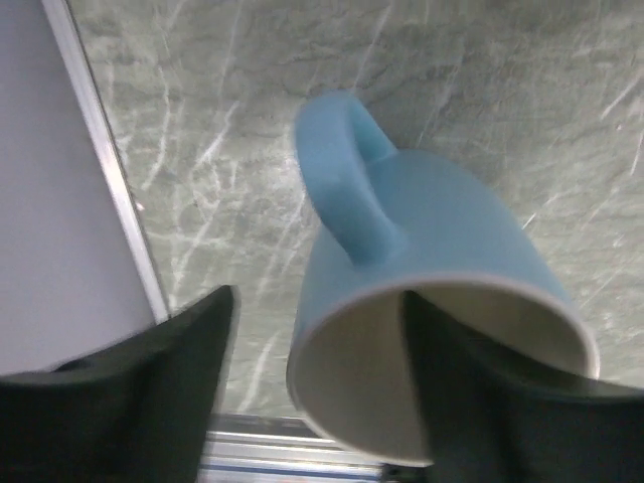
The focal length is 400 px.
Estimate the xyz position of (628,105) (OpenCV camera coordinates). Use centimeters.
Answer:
(12.5, -5.6, 15.8)

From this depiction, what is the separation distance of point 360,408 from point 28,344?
0.532ft

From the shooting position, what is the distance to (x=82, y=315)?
0.22 m

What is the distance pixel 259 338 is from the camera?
0.26 m

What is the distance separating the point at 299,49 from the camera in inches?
6.05

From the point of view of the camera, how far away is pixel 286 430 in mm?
332

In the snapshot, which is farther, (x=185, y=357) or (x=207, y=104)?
(x=207, y=104)

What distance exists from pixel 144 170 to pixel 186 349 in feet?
0.42

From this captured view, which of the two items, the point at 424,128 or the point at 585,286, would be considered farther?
the point at 585,286

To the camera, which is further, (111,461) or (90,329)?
(90,329)

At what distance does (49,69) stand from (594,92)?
0.23 meters

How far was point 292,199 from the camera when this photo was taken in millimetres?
195

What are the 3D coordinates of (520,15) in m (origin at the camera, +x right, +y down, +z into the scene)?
(0.073, -0.083, 0.142)

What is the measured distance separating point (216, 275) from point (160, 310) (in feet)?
0.19

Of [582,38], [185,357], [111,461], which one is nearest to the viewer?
[111,461]

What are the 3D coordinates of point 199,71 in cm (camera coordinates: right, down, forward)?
(-5.0, -7.1, 16.1)

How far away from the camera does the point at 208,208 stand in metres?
0.20

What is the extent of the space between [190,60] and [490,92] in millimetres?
122

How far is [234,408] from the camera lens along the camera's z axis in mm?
318

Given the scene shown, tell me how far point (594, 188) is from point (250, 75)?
163 millimetres

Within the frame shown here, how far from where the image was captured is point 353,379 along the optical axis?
139mm

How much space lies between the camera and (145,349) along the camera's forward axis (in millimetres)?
83

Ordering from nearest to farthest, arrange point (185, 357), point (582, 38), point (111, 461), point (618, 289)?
1. point (111, 461)
2. point (185, 357)
3. point (582, 38)
4. point (618, 289)
